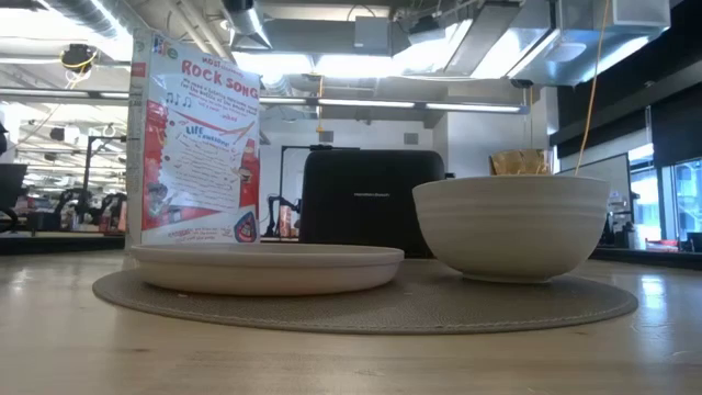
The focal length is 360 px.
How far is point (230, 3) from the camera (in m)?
0.45
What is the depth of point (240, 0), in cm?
47.0
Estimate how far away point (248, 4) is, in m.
0.48
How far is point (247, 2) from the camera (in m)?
0.48
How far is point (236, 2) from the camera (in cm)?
44.7
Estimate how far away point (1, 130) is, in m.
0.41
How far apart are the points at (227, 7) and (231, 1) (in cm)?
1.0
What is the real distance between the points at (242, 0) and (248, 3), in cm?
0.8
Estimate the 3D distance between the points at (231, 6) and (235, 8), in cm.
0.5
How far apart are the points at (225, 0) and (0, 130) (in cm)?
29.7
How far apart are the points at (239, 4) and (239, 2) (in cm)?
0.3
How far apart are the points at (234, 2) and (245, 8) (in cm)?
2.9
